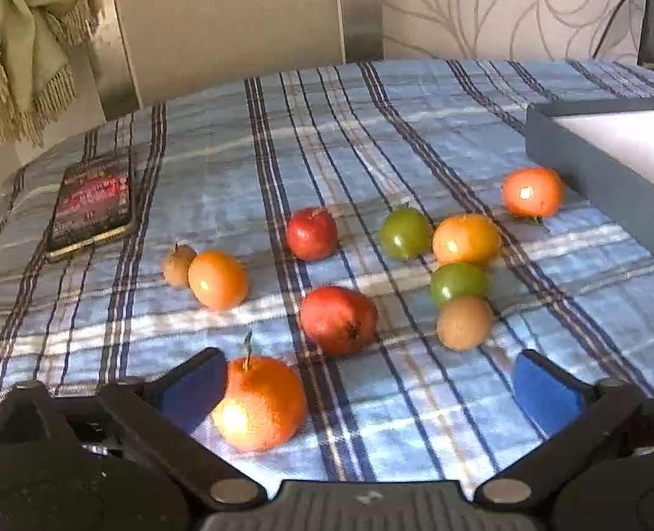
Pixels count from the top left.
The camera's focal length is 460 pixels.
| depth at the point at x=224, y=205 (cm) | 33 |
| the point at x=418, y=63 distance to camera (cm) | 49 |
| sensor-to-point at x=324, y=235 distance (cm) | 26 |
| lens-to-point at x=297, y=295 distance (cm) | 25 |
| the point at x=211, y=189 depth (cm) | 35 |
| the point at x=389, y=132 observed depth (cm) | 40 |
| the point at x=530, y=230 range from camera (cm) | 27 |
